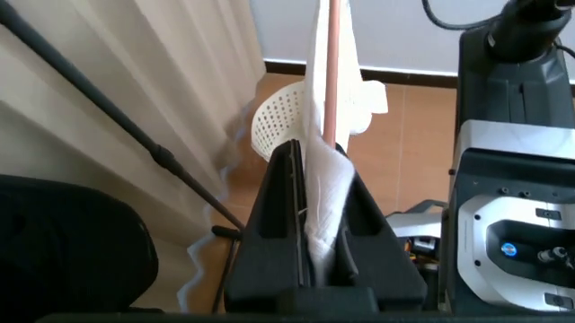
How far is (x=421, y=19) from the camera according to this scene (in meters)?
1.198

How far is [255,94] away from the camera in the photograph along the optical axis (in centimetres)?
161.7

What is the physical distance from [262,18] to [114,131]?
0.927 meters

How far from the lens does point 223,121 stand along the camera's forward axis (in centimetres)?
127.7

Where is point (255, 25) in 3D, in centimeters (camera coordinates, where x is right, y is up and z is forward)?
(-14.2, 65.3, 139.6)

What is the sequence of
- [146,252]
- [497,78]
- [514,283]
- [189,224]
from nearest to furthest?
1. [514,283]
2. [497,78]
3. [146,252]
4. [189,224]

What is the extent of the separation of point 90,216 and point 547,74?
0.809 metres

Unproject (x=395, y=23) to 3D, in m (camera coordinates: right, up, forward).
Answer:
(0.472, 0.589, 1.238)

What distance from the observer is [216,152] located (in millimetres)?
1262

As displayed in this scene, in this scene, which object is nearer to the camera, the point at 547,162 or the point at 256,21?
the point at 547,162

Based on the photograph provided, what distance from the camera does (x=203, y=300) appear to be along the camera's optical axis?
1211 mm

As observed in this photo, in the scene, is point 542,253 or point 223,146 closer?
point 542,253

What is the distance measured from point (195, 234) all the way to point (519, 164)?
114.7cm

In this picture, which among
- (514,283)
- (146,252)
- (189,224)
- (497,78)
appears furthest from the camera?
(189,224)

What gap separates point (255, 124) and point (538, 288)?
0.999m

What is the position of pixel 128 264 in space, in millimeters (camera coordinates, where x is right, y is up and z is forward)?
(-321, -210, 590)

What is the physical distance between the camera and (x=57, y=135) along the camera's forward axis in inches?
22.47

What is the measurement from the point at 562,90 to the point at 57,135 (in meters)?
0.875

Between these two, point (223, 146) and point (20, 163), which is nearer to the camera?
point (20, 163)

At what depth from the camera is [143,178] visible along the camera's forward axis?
32.98 inches

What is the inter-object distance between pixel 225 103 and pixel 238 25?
33.5 cm

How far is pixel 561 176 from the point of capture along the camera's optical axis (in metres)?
0.394

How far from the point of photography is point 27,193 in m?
0.440
